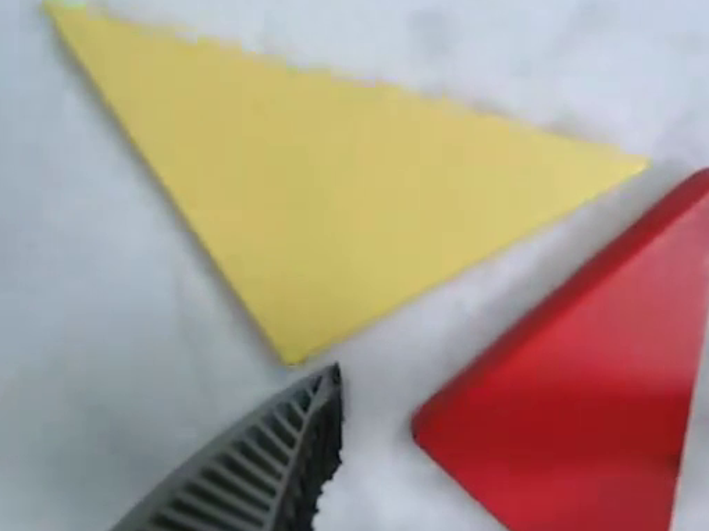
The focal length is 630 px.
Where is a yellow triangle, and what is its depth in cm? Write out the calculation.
Location: (337, 196)
Edge pixels: (278, 353), (347, 81)
Size in the image = sqrt((347 - 278)^2 + (353 - 81)^2) = 281 px
True size: about 4.6 cm
Distance = focal length * true size / size in the image = 630 * 4.6 / 281 = 10.3 cm
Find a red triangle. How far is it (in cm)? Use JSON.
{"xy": [559, 430], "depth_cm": 11.6}
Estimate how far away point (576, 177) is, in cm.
10.1
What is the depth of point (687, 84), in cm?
10.4
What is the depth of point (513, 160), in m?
0.10
